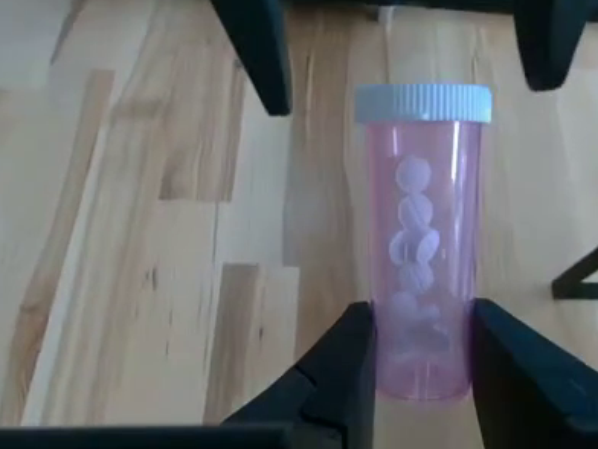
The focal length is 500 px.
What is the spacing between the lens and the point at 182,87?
0.347 meters

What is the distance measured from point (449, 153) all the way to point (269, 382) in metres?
0.195

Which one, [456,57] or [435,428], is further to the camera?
[456,57]

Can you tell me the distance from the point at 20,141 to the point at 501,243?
302 mm

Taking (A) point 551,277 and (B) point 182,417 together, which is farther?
(A) point 551,277

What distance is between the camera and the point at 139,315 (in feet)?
0.925

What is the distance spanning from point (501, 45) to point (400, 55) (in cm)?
8.0

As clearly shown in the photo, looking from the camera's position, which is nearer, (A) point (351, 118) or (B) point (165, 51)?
(A) point (351, 118)

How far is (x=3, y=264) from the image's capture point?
0.297m

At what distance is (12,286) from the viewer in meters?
0.291

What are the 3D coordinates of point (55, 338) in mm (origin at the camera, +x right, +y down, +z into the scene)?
(-125, 60, 278)

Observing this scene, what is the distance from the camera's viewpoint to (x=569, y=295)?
0.275 meters

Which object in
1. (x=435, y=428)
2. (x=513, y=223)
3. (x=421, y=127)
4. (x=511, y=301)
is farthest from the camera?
(x=513, y=223)

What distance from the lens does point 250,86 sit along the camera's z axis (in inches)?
13.64

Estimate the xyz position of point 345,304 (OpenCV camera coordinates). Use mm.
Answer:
(27, 45, 280)

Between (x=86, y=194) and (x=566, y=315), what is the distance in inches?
11.56

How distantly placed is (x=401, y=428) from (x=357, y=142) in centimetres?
17.7

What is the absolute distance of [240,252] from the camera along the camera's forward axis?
0.295m

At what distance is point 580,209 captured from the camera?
0.299 metres

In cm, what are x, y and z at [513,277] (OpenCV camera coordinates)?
(12.9, 3.2, 28.2)

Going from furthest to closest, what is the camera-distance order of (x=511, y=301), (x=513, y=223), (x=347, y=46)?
(x=347, y=46), (x=513, y=223), (x=511, y=301)

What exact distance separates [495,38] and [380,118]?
0.313 m

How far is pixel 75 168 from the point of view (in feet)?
1.057
